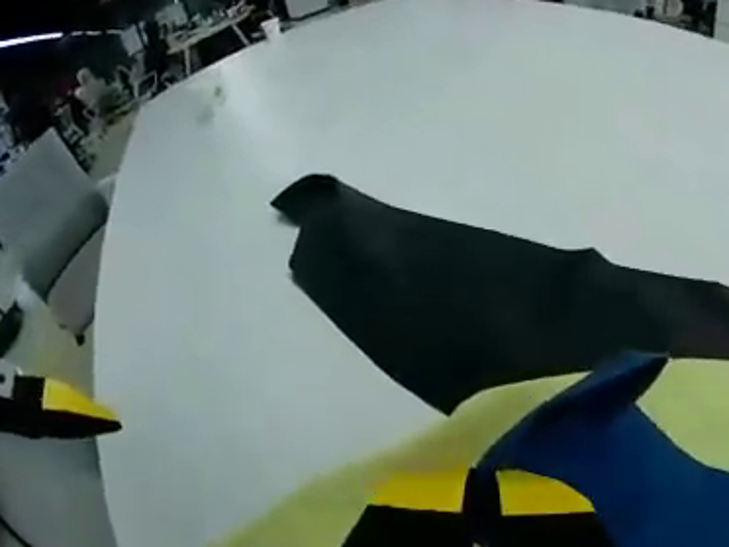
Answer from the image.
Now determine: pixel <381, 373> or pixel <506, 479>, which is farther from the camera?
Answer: pixel <381, 373>
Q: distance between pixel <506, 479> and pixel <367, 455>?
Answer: 127mm
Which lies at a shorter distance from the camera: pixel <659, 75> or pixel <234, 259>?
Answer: pixel <234, 259>
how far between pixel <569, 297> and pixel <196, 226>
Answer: 385mm
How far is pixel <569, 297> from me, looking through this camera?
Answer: 232mm
